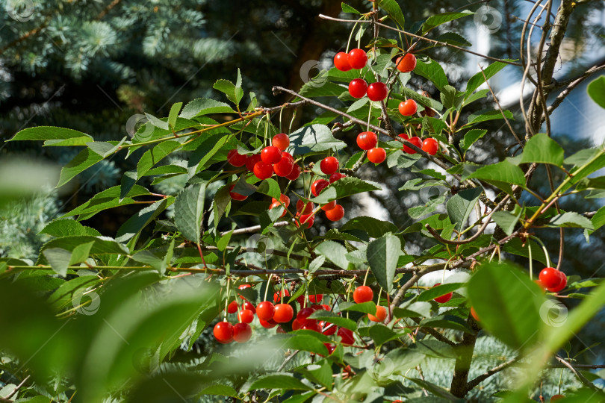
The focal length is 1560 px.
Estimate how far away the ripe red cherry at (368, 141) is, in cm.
149.3
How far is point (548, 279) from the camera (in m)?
1.334
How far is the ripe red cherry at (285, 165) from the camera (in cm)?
142.9
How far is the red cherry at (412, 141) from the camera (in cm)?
152.8
